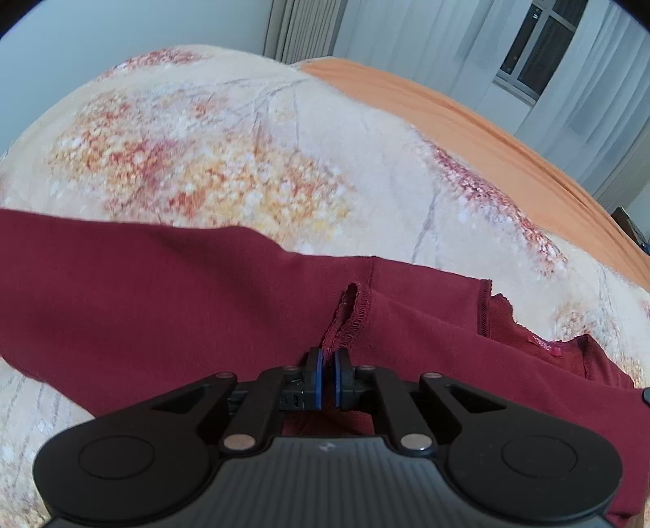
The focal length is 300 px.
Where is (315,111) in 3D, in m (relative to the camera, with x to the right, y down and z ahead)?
(-0.014, -0.171, 0.271)

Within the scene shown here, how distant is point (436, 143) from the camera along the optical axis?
31.1cm

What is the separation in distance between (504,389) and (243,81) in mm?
374

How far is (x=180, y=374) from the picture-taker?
146 mm

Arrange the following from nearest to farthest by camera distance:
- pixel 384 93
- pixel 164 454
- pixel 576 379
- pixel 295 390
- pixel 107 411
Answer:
pixel 164 454
pixel 295 390
pixel 107 411
pixel 576 379
pixel 384 93

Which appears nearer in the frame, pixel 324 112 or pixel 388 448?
pixel 388 448

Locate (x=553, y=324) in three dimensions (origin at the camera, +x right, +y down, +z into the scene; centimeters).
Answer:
(23.1, 4.4, 24.7)

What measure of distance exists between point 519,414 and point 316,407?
0.217ft

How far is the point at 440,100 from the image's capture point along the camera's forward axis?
829mm

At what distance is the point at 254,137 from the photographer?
23.6cm

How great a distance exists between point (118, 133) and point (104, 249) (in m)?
0.12

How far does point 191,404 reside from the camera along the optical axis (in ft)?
0.25

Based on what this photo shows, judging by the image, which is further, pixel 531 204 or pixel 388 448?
pixel 531 204

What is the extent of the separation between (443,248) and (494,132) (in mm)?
891

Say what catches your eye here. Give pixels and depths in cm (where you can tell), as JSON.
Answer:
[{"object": "dark red garment", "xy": [162, 300], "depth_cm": 16.1}, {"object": "cream blanket", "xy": [252, 134], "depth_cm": 23.7}, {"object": "window", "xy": [532, 53]}, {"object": "small label", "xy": [554, 350], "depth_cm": 22.2}, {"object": "stitched hem", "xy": [349, 312], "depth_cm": 16.9}, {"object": "pale blue-grey wall", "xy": [121, 32]}]

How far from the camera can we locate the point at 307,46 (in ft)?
5.56

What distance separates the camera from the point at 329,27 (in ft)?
5.04

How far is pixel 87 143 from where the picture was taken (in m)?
0.19
